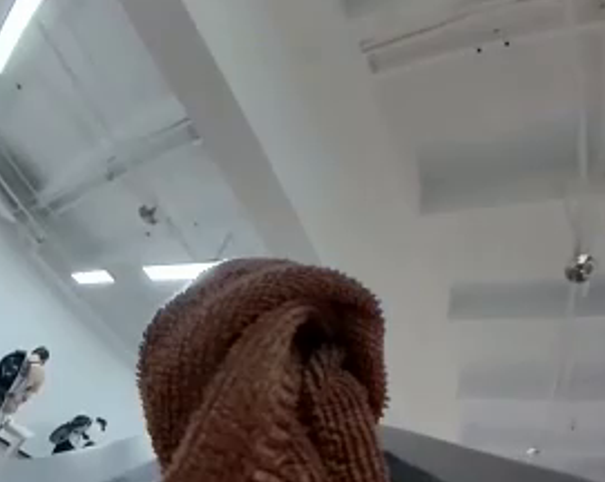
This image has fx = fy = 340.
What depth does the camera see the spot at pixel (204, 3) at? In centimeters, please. 90.4
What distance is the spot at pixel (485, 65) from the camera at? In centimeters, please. 188.9
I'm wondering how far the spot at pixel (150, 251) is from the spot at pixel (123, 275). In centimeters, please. 147.1
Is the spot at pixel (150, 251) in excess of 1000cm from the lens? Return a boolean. false
